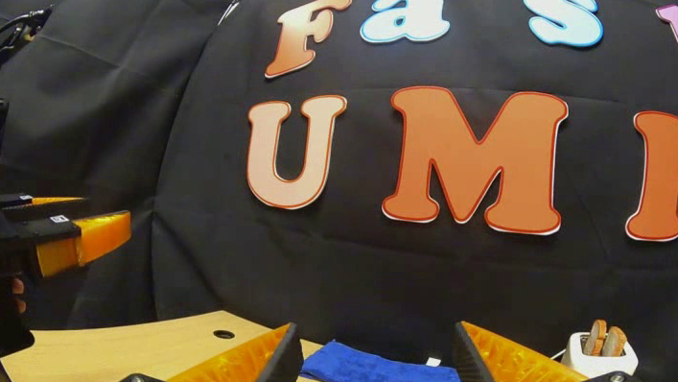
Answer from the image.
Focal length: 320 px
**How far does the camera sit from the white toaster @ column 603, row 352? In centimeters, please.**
Around 29 centimeters.

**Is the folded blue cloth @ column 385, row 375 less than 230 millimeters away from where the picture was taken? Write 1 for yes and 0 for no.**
0

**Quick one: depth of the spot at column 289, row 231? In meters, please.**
0.72 meters.

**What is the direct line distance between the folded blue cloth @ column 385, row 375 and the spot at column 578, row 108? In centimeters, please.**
Approximately 71 centimeters.

